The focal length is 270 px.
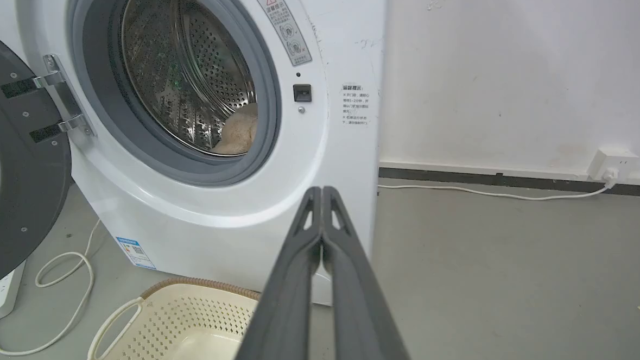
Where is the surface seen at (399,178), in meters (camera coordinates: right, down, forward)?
(0.287, -0.007, 0.970)

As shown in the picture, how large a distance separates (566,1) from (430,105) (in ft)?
1.256

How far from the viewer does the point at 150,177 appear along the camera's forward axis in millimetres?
494

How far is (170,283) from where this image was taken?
495mm

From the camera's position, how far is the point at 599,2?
0.591 meters

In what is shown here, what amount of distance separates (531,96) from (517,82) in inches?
2.34

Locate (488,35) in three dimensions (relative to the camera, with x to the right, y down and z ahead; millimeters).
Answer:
(439, -379, 682)

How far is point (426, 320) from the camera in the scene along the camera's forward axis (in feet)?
1.839

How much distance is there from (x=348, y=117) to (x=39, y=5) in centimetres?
46.8

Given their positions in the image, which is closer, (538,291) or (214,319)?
(214,319)

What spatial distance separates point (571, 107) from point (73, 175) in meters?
1.239

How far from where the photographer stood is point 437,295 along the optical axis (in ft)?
1.985

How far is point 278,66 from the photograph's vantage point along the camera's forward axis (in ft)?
1.047

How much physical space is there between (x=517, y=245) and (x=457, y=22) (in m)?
0.607

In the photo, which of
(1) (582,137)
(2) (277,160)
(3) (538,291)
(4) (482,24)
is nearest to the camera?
(2) (277,160)

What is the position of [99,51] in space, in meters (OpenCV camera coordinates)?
(-0.347, -0.202, 0.395)

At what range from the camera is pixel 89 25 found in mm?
353

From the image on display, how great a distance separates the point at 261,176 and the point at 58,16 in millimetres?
367

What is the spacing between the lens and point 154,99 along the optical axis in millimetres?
521

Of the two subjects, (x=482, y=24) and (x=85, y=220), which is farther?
(x=85, y=220)

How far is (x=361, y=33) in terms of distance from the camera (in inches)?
10.35

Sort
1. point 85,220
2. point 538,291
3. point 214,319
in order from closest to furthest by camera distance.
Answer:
point 214,319, point 538,291, point 85,220

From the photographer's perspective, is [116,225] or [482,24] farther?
[482,24]
